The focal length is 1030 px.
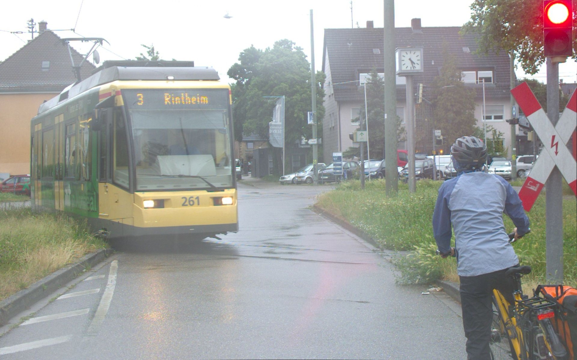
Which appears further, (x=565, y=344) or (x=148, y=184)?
(x=148, y=184)

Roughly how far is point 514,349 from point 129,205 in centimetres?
1222

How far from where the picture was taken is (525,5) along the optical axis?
3289cm

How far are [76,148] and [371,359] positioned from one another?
123 inches

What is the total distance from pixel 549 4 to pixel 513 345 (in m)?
29.3

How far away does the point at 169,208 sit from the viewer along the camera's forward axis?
17.3 meters

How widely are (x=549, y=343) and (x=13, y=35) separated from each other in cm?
544

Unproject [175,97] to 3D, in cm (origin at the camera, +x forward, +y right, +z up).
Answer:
(1801, -194, 138)

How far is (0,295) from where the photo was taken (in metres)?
10.5

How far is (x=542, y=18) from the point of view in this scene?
115 feet

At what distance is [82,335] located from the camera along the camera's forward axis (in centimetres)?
897

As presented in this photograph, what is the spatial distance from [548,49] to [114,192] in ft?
76.9

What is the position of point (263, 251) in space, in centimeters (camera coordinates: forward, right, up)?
(1761, -39, -128)

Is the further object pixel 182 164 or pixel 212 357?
pixel 182 164

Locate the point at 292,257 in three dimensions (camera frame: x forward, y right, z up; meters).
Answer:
(16.07, 0.09, -1.26)

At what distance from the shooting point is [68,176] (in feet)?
29.2

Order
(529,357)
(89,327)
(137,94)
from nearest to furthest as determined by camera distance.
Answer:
1. (529,357)
2. (89,327)
3. (137,94)

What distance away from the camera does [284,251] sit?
1732 centimetres

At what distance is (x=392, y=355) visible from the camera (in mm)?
8111

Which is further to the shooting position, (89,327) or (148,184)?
(148,184)

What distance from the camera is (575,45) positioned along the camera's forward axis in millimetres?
38342

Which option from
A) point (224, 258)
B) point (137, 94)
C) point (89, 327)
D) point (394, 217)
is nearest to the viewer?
point (89, 327)

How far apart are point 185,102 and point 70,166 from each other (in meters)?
9.19
